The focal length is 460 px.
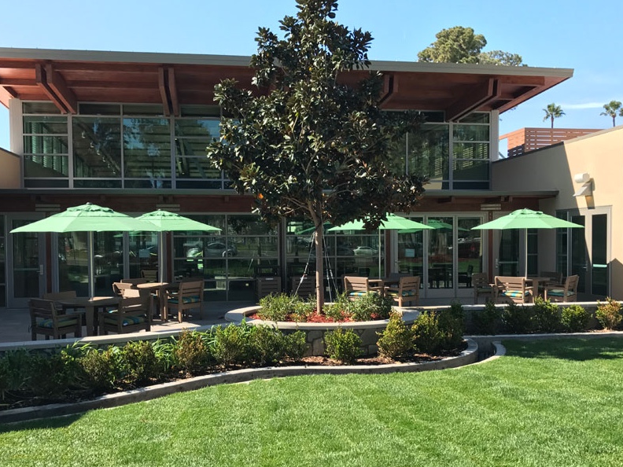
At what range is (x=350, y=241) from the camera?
13.9m

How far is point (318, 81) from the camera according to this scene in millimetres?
6742

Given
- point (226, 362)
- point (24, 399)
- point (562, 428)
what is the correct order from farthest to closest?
1. point (226, 362)
2. point (24, 399)
3. point (562, 428)

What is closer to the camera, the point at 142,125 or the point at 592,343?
the point at 592,343

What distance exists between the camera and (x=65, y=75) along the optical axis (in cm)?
1214

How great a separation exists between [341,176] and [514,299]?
5.73 m

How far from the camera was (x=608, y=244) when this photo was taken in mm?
11273

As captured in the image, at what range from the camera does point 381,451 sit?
375cm

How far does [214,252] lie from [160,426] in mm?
9254

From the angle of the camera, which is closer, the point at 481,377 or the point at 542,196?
the point at 481,377

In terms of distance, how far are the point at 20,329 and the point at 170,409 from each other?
252 inches

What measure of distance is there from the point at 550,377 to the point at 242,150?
515 centimetres

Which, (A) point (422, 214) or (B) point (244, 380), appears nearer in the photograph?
(B) point (244, 380)

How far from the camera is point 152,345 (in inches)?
235

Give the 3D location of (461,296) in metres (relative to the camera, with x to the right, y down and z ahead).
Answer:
(4.55, 1.90, 14.19)

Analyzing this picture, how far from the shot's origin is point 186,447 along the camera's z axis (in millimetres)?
3850

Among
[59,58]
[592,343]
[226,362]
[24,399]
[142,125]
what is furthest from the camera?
[142,125]

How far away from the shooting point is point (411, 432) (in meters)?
4.11

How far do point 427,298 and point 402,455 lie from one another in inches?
419

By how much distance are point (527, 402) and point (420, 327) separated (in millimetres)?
2108

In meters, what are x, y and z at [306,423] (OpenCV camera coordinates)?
(-0.05, 1.77, 4.33)

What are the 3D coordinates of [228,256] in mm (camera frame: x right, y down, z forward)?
(-2410, 672, 13397)

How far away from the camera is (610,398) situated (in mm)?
4940
